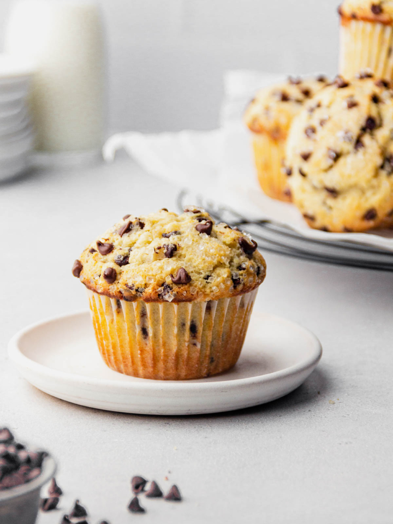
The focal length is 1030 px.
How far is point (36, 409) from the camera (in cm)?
42.4
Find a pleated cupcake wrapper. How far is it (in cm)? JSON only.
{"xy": [171, 335], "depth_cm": 42.9}
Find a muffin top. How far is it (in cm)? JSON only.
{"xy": [171, 258], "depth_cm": 42.5}
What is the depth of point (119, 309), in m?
0.430
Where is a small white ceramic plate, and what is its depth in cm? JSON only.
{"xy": [111, 390], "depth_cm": 40.6}
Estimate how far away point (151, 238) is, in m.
0.434
